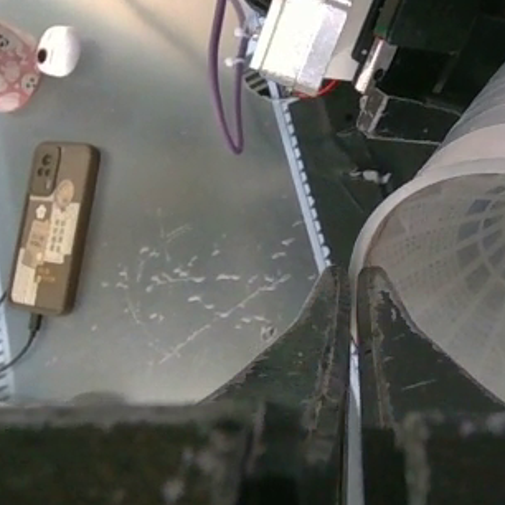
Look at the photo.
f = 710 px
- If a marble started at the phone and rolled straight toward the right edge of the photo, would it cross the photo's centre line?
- yes
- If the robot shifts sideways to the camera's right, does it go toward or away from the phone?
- away from
